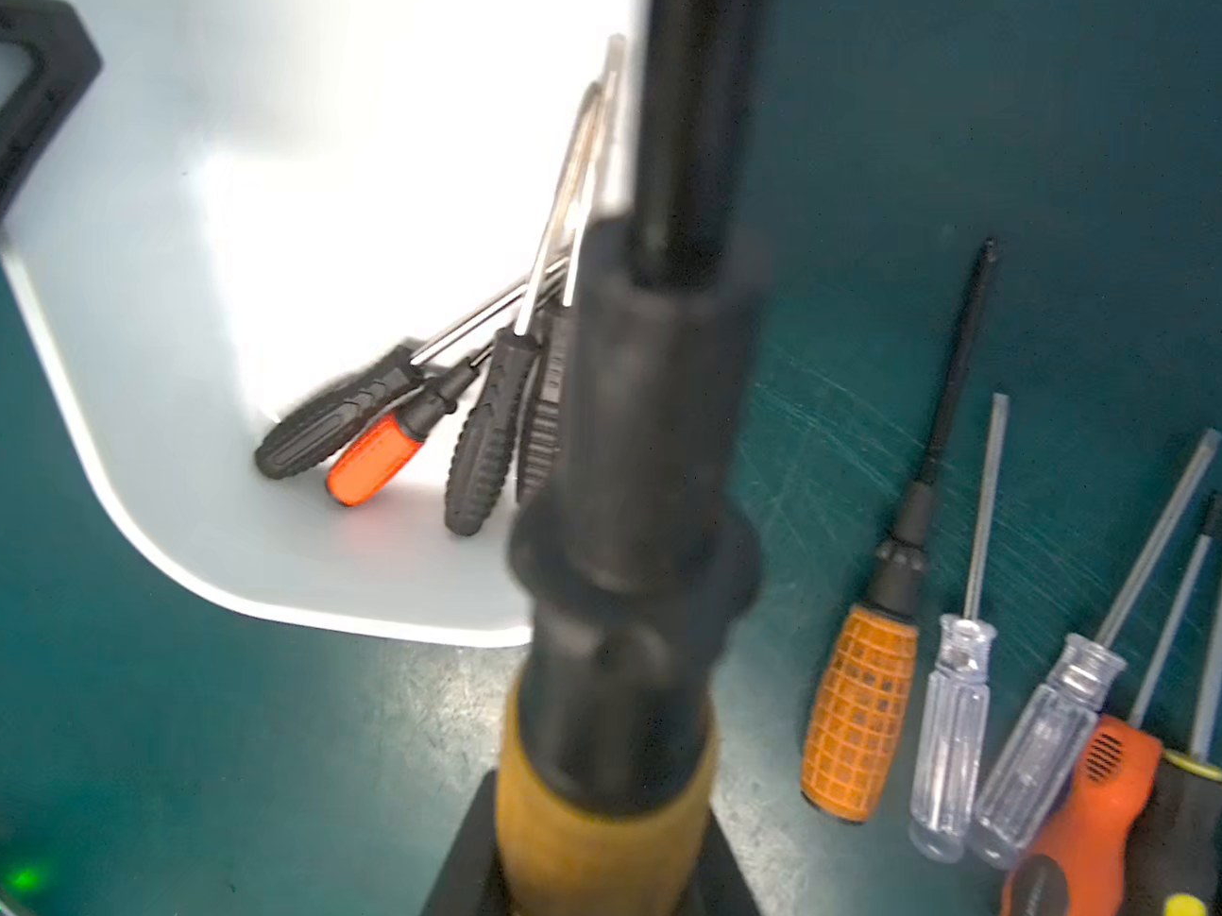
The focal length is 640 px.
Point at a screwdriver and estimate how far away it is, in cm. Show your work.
Pixel: (858, 712)
Edges: (831, 814), (991, 238)
Apparent size = sqrt((991 - 831)^2 + (814 - 238)^2) = 598 px
Physical size ≈ 18.4 cm
Depth = focal length * physical size / apparent size = 640 * 18.4 / 598 = 19.7 cm
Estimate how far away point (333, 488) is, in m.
0.231
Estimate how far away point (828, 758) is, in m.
0.206
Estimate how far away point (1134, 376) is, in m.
0.202
